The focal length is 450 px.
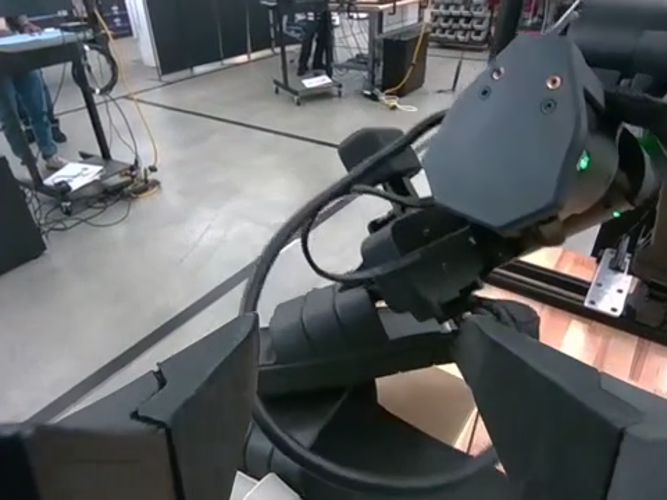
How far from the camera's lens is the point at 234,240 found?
8.088ft

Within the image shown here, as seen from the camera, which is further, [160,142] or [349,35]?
[349,35]

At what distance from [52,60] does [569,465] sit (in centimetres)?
307.2

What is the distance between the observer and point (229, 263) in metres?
2.303

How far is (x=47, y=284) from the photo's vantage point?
2214 millimetres

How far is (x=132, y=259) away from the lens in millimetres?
2362

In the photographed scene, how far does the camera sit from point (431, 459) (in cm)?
32.8

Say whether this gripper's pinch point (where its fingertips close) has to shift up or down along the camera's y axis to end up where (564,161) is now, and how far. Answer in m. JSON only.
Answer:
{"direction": "up", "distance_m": 0.053}

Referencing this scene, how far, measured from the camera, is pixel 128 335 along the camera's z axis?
6.216ft

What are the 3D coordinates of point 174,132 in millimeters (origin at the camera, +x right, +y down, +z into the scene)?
(-1408, -1038, 3941)

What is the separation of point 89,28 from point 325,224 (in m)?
1.760

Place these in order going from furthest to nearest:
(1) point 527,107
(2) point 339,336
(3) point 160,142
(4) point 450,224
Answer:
(3) point 160,142, (2) point 339,336, (4) point 450,224, (1) point 527,107

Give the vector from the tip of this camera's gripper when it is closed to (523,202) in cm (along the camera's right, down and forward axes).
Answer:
(6.8, -3.9, 7.1)

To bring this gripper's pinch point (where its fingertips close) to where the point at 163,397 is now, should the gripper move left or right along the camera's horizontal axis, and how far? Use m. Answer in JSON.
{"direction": "left", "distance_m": 0.032}

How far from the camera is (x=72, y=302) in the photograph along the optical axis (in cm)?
208.4

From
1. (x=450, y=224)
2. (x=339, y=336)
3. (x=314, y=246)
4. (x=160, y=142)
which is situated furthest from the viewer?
(x=160, y=142)

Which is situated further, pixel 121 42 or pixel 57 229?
pixel 121 42

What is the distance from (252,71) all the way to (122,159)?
290.3 cm

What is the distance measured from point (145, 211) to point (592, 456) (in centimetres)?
300.3

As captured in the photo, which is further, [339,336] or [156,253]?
[156,253]

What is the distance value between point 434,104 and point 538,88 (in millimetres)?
4339

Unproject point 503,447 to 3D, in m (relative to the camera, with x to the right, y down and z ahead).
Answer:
(0.033, 0.038, 0.087)

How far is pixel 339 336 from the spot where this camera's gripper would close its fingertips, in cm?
21.7

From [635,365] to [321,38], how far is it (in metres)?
4.572

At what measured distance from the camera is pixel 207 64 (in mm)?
5332

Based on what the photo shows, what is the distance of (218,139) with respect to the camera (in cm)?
374.2

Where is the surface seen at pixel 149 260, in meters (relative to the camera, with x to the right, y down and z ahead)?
(-0.972, 0.055, 2.344)
